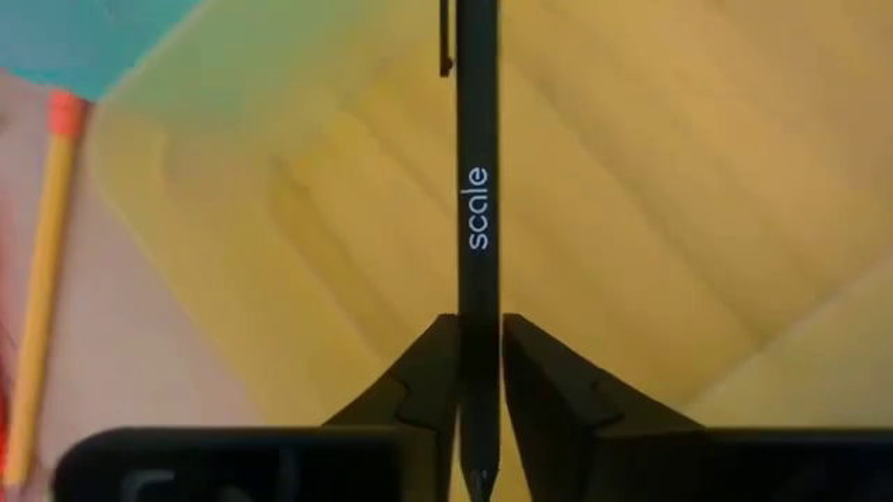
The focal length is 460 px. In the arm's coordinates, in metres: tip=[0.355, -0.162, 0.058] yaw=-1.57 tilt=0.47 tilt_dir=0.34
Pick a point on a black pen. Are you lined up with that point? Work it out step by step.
Black pen: pixel (479, 225)
Spot straight below the gripper: (486, 329)
Error right in the picture ≈ -0.001 m
Error up in the picture ≈ 0.024 m
Picture right, in the arm's axes = (cos(yaw), sin(yaw)) = (cos(-1.57), sin(-1.57)) = (0.001, -1.000)
Picture up, in the arm's axes = (-sin(yaw), cos(yaw)) = (1.000, 0.001)
Move = error right * picture right + error up * picture up = -0.001 * (0.001, -1.000) + 0.024 * (1.000, 0.001) = (0.024, 0.001) m
Goal = tip + move = (0.355, -0.162) + (0.024, 0.001) = (0.379, -0.161) m
Distance to move = sqrt(0.024^2 + 0.001^2) = 0.024 m
Lined up (within 0.02 m)? 0.024 >= 0.02, so no
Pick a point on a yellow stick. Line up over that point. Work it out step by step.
Yellow stick: pixel (66, 106)
Spot straight below the gripper: (486, 329)
Error right in the picture ≈ -0.181 m
Error up in the picture ≈ 0.087 m
Picture right, in the arm's axes = (cos(yaw), sin(yaw)) = (cos(-1.57), sin(-1.57)) = (0.001, -1.000)
Picture up, in the arm's axes = (-sin(yaw), cos(yaw)) = (1.000, 0.001)
Move = error right * picture right + error up * picture up = -0.181 * (0.001, -1.000) + 0.087 * (1.000, 0.001) = (0.087, 0.181) m
Goal = tip + move = (0.355, -0.162) + (0.087, 0.181) = (0.442, 0.019) m
Distance to move = sqrt(0.087^2 + 0.181^2) = 0.201 m
Lined up before the move (within 0.02 m)? 0.201 >= 0.02, so no
